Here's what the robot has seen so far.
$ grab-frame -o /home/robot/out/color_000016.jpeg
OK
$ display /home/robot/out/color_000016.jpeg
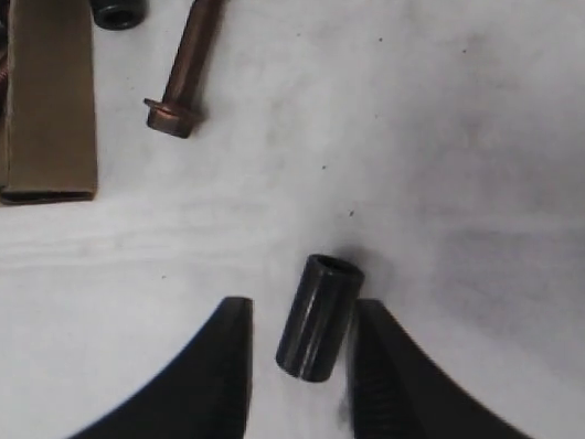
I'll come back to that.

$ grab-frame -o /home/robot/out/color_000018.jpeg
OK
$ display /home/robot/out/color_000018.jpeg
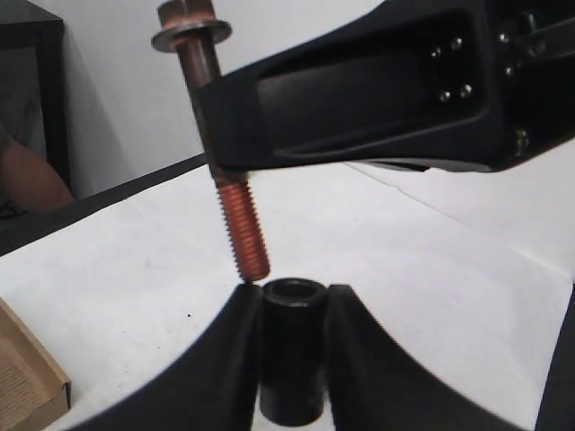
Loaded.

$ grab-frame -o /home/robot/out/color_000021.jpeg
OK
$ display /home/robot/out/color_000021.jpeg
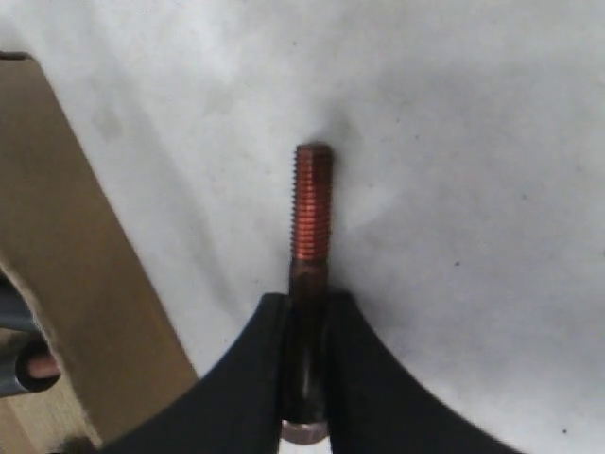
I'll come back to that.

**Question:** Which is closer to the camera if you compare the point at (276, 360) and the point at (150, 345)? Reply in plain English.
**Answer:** Closer: the point at (276, 360)

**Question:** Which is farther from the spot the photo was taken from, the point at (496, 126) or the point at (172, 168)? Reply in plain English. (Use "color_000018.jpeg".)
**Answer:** the point at (172, 168)

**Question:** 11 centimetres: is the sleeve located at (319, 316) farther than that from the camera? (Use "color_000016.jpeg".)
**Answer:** Yes

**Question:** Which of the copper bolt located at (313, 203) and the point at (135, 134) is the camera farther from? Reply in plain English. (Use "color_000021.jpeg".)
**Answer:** The point at (135, 134) is deeper.

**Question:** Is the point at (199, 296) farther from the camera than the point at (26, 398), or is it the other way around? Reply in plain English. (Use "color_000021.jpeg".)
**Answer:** The point at (26, 398) is more distant.

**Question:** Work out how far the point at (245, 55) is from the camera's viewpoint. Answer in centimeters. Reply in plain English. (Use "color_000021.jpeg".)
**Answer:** Estimated at 10.6 centimetres.

